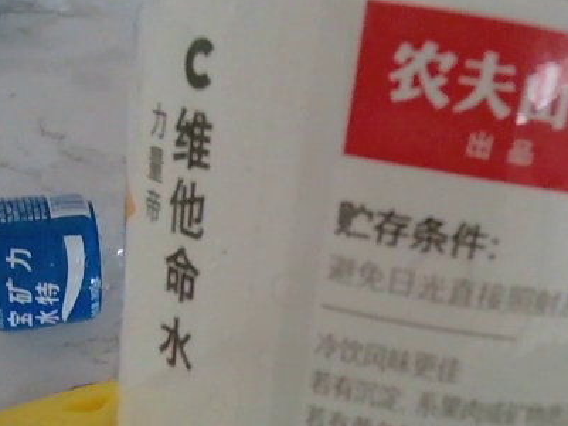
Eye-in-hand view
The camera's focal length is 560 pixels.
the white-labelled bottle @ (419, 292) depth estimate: 45 millimetres.
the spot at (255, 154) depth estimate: 48 millimetres.
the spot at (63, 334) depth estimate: 300 millimetres.
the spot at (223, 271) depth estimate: 50 millimetres.
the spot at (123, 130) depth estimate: 374 millimetres.
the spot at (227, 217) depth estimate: 50 millimetres.
